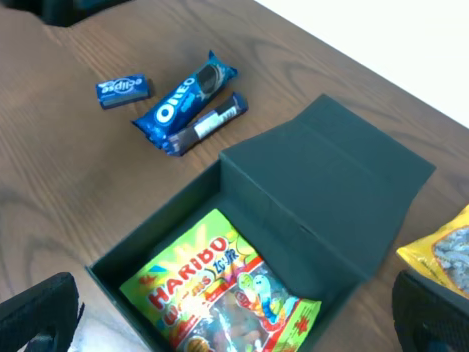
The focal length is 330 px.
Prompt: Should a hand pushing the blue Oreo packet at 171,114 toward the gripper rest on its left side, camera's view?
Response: yes

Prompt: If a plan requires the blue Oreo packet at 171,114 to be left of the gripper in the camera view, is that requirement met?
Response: yes

